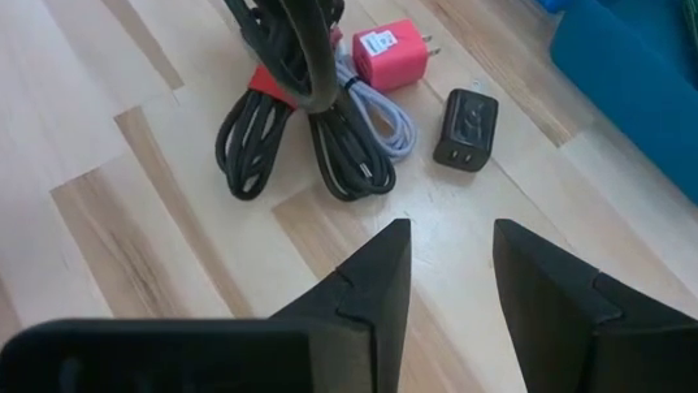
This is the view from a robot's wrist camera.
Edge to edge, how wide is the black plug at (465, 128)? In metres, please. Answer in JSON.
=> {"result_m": 0.031}
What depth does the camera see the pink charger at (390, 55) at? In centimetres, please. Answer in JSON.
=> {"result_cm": 25.9}
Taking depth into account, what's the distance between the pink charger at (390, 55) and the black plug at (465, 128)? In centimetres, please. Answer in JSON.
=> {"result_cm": 6.5}
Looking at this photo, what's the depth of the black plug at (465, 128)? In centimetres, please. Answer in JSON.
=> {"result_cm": 24.6}
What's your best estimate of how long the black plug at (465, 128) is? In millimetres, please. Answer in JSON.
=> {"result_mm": 47}
